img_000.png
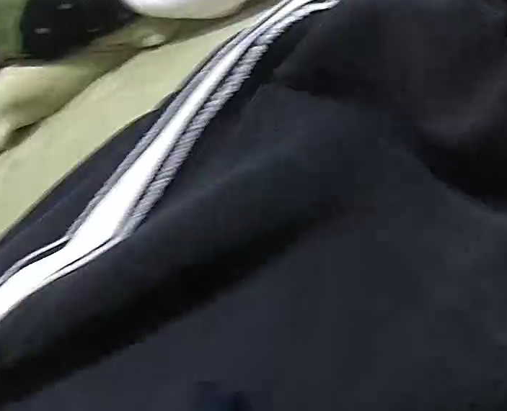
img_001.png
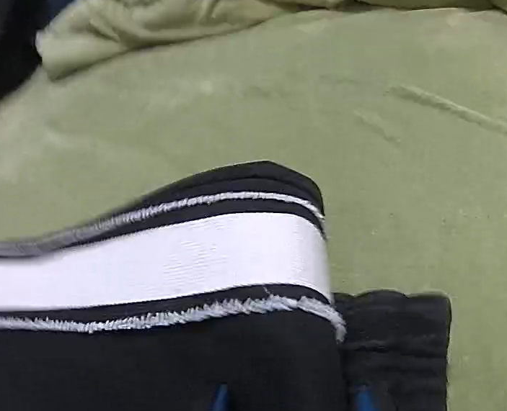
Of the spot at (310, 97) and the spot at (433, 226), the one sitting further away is the spot at (310, 97).
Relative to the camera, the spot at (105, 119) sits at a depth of 46.2 cm.
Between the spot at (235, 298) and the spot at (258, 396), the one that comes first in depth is the spot at (258, 396).
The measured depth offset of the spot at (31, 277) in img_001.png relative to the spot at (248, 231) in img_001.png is 3.7 cm.
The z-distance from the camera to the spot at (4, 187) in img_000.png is 39.7 cm.
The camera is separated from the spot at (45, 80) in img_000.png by 44.8 cm.
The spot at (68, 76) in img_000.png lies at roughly 45.0 cm from the camera.
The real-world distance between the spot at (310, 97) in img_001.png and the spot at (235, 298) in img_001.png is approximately 25.6 cm.
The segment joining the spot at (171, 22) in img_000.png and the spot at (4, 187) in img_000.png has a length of 23.0 cm.
